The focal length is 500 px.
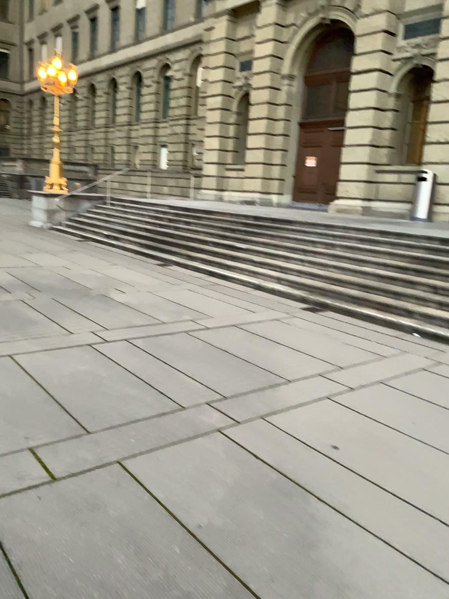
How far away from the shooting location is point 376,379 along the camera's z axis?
15.4ft

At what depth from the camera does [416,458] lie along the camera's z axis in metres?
3.25

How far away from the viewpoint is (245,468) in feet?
9.65

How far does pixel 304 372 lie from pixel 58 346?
2.36 m

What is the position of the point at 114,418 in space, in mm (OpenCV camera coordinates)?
(-751, 867, 3418)

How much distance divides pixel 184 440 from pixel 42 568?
51.0 inches

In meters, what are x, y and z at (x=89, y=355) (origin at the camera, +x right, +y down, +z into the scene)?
(-1.25, 0.58, 4.61)

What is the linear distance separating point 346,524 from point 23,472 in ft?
5.67

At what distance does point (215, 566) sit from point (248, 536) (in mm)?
264

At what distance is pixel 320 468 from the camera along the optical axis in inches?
119

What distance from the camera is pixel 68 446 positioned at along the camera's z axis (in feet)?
9.85

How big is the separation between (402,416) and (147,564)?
2.49 m

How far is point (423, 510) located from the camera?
269 cm

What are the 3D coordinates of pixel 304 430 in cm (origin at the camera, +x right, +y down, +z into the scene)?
(57, 97, 350)

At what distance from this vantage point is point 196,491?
8.74ft

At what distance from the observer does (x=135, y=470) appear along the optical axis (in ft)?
9.22

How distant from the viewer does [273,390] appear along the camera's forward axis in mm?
4184
